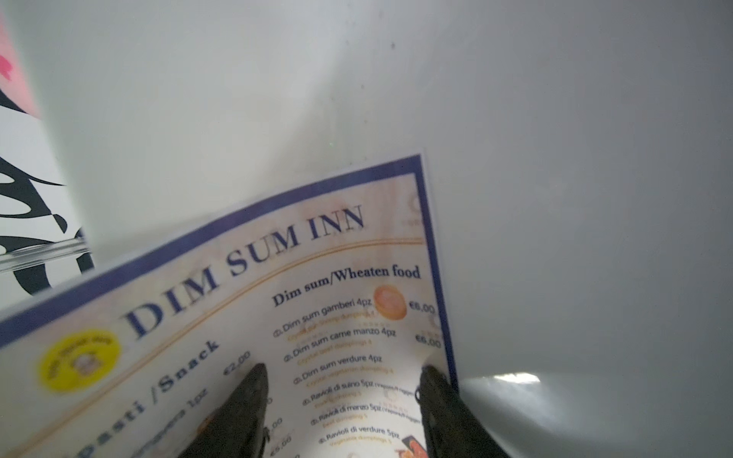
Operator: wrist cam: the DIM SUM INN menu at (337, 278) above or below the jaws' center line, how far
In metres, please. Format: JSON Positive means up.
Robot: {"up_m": 0.032}
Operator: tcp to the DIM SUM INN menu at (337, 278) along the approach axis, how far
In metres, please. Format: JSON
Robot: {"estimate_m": 0.014}
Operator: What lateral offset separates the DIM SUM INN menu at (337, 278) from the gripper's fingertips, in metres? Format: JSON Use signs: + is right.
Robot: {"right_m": -0.006}
